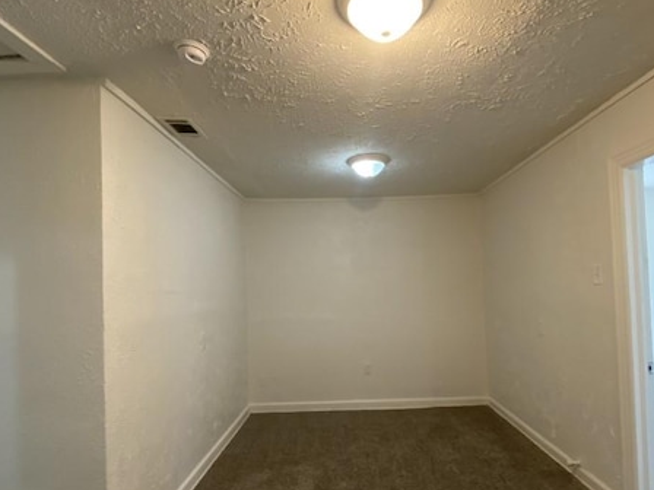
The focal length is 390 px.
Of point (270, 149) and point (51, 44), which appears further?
point (270, 149)

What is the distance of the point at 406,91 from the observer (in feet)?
6.34

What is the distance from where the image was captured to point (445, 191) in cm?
415

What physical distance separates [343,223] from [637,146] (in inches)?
111

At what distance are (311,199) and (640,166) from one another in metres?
2.98

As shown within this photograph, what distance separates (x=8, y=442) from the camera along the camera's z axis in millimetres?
1756

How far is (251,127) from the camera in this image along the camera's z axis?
2.41m

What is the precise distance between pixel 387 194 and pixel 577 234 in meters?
2.11

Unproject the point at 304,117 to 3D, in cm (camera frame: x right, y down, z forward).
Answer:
(-11, -70, 225)

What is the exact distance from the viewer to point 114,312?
6.05ft

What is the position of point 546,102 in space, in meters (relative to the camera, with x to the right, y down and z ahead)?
(1.18, -0.75, 2.06)

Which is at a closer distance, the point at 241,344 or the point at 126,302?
the point at 126,302

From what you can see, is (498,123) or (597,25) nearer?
(597,25)

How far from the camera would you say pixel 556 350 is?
2632mm

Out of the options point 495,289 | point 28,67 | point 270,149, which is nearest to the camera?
point 28,67

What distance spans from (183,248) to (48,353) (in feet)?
3.46

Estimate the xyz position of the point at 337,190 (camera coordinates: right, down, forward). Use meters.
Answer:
(0.13, -0.53, 4.00)

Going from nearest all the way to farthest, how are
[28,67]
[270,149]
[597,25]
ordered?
1. [597,25]
2. [28,67]
3. [270,149]

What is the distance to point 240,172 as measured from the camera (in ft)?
11.1

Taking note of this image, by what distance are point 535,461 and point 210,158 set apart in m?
3.27

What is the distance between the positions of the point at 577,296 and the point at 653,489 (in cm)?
111

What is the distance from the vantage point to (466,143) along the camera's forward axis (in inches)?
106

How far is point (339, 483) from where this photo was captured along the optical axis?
2.50m
